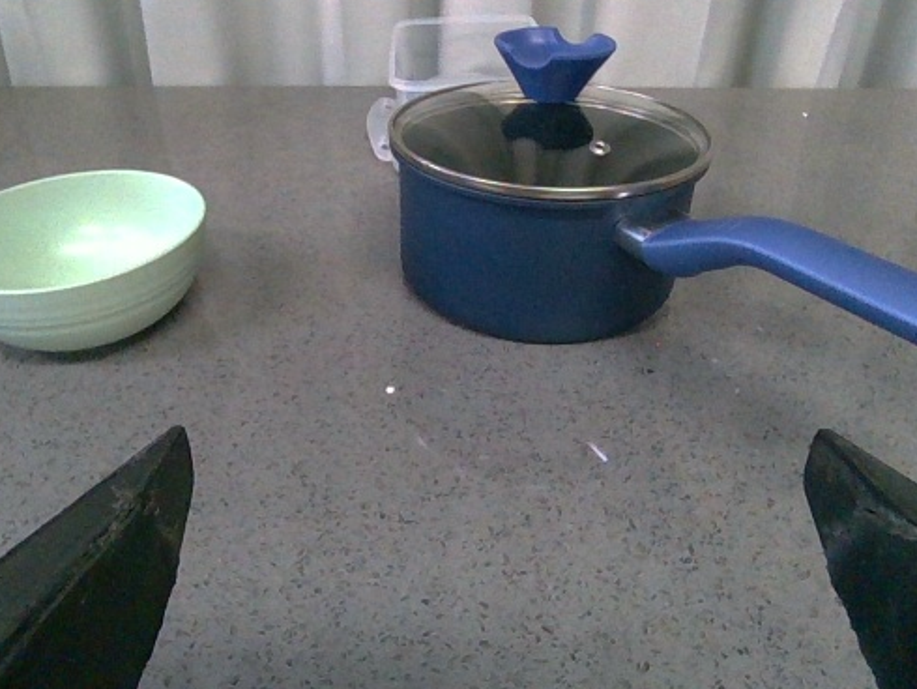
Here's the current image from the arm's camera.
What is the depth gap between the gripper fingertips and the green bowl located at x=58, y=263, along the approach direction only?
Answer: About 29.9 cm.
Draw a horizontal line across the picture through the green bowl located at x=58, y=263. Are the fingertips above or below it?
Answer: Below.
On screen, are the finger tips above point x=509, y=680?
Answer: Yes.
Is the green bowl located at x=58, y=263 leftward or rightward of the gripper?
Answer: Left.
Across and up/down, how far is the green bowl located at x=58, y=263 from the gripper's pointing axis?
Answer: 22.0 cm left, then 13.6 cm down.
